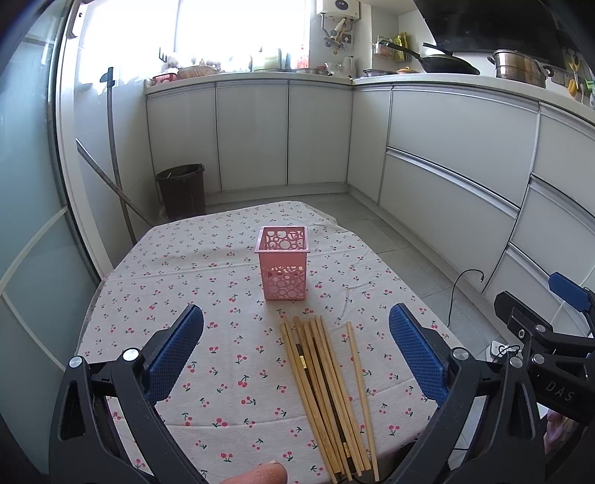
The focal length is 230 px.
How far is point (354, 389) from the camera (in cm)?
23.9
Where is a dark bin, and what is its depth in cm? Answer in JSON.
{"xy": [180, 184], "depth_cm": 92.8}
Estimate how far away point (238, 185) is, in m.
1.309
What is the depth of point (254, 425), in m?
0.197
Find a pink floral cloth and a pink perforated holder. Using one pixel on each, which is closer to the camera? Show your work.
Pink floral cloth: pixel (234, 410), depth ≈ 21.1 cm
Pink perforated holder: pixel (282, 257), depth ≈ 32.4 cm
Depths: 21.1 < 32.4
Closer to the camera: pink floral cloth
